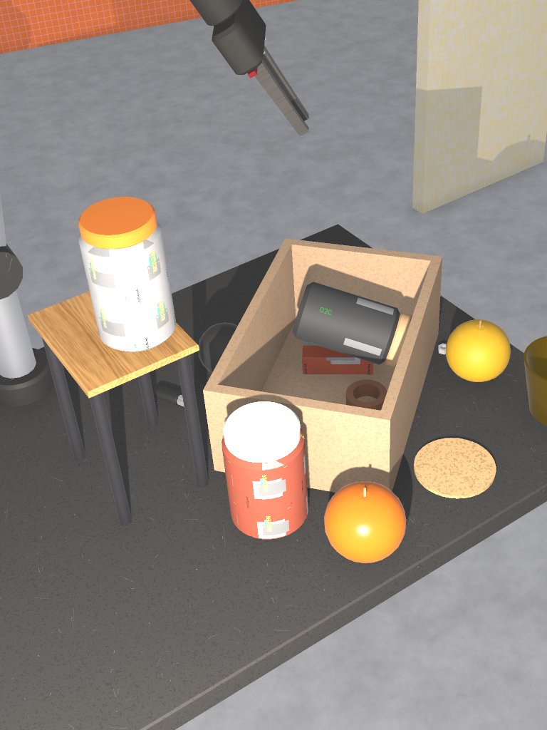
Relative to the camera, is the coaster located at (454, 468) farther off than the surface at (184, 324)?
no
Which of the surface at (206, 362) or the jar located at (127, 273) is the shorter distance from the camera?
That's the jar located at (127, 273).
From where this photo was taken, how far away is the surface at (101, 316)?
The depth is 95.3 centimetres.
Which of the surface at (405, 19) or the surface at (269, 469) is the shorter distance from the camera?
The closer one is the surface at (269, 469).
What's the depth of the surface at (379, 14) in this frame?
Roughly 396.1 centimetres from the viewpoint.
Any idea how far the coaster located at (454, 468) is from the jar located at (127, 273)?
I get 43.1 centimetres.
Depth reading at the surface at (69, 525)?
Maybe 107.6 centimetres.
